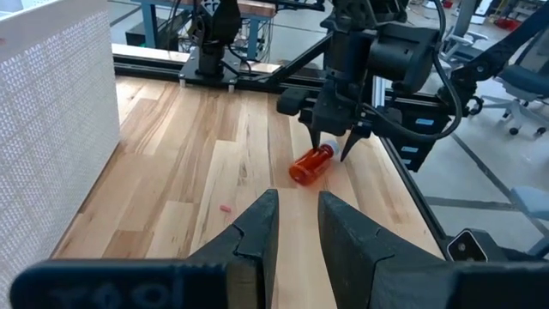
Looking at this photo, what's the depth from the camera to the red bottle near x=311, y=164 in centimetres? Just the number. 44.1
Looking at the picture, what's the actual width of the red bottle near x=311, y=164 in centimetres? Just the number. 4.0
